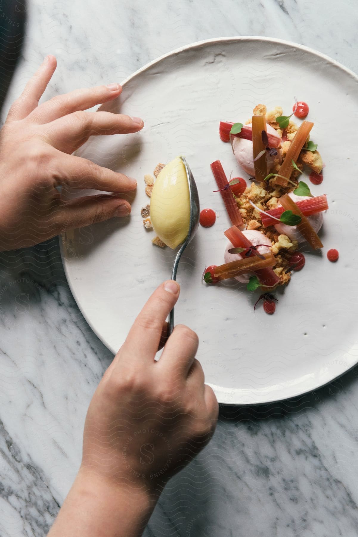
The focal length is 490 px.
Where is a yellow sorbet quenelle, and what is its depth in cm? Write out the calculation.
Position in the image: (170, 204)
Edge pixels: (169, 247), (174, 159)
Size in pixels = sqrt((174 - 169)**2 + (247 - 159)**2) = 88 px
Physical size ~ 6.3 cm
Distance from the camera = focal length * physical size / size in pixels = 490 * 6.3 / 88 = 35.1 cm
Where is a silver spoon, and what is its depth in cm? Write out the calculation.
Position in the image: (192, 226)
Edge pixels: (169, 334), (185, 160)
Size in pixels = sqrt((185 - 169)**2 + (334 - 160)**2) = 175 px
Physical size ~ 12.5 cm
Distance from the camera = focal length * physical size / size in pixels = 490 * 12.5 / 175 = 35.0 cm
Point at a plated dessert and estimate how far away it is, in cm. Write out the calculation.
Position in the image: (252, 202)
Edge pixels: (204, 279), (313, 123)
Size in pixels = sqrt((313 - 204)**2 + (279 - 123)**2) = 190 px
Physical size ~ 14.1 cm
Distance from the camera = focal length * physical size / size in pixels = 490 * 14.1 / 190 = 36.4 cm
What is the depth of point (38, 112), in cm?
36.6
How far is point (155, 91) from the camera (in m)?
0.373
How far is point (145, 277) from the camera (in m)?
0.377
